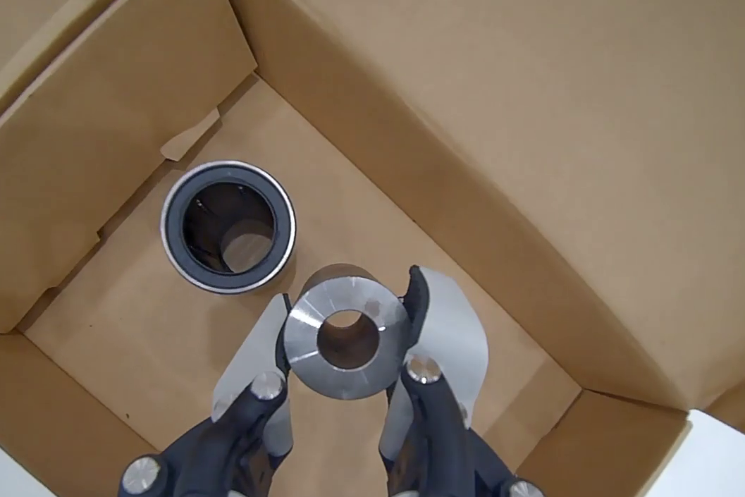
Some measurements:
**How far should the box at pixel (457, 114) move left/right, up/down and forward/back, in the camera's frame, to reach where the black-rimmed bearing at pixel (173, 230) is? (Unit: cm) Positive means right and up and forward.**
-11.0, -4.7, -0.3

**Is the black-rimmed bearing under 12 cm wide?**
yes

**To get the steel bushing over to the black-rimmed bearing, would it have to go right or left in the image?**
left

